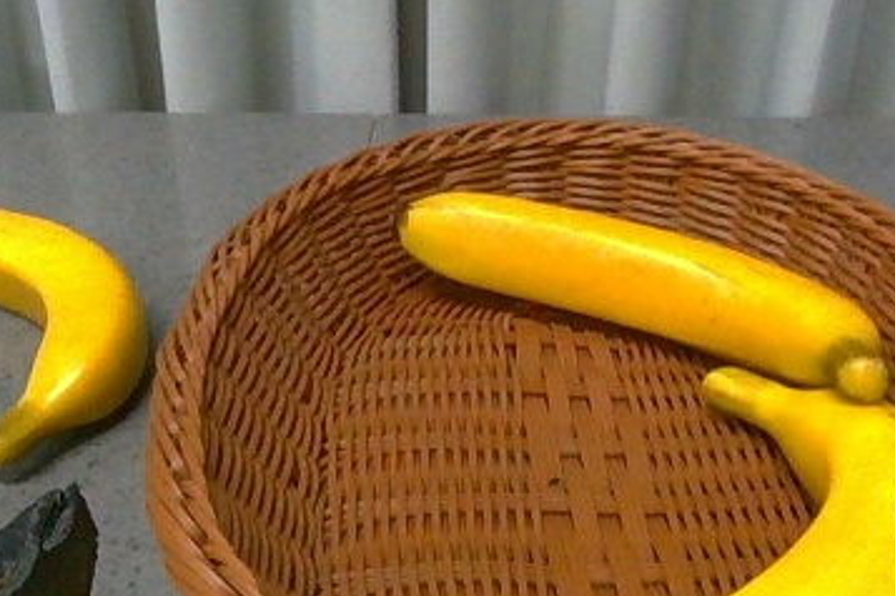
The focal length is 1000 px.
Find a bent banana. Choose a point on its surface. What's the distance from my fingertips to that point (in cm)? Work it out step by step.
Where the fingertips would meet: at (465, 514), depth ≈ 10.0 cm
Bent banana: at (695, 291), depth ≈ 36.0 cm
Ahead = object depth - fingertip depth = 36.0 - 10.0 = 26.0 cm
Right of the fingertips ≈ 10.3 cm
Down from the fingertips ≈ -2.2 cm
Straight-line distance = √(ahead² + right² + down²) = √(26.0² + 10.3² + (-2.2)²) = 28.1 cm
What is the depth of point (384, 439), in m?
0.342
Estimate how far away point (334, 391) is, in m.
0.363
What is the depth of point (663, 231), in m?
0.389
